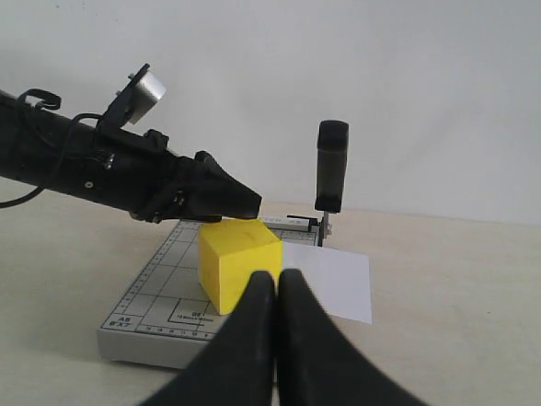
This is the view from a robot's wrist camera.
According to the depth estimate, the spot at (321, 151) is 26.6 cm from the camera.
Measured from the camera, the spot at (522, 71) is 57.8 cm away.
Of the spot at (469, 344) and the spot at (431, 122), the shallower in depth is the spot at (469, 344).
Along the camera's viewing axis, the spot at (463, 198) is 66.5 cm out.
